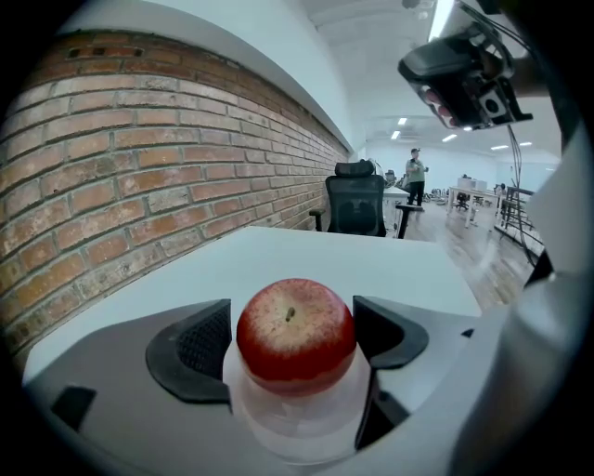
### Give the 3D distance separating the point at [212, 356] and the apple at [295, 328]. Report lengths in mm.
56 millimetres

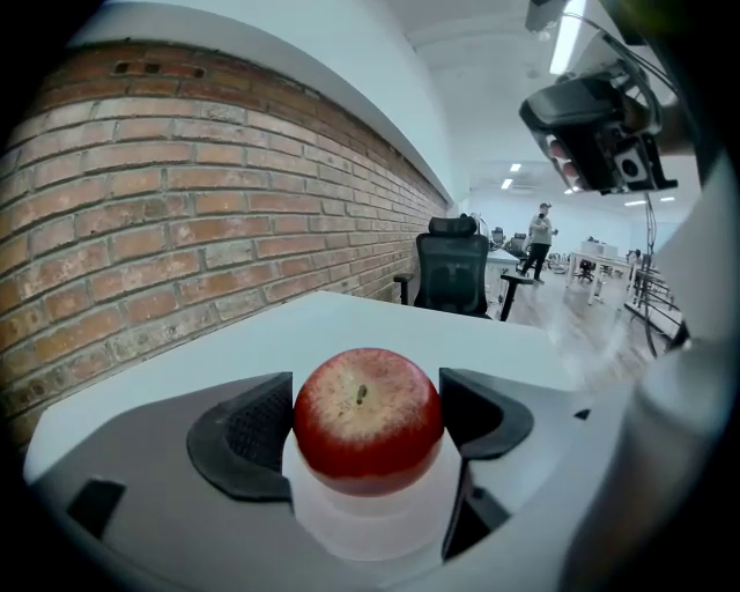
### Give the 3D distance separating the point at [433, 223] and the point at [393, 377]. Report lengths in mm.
1340 millimetres

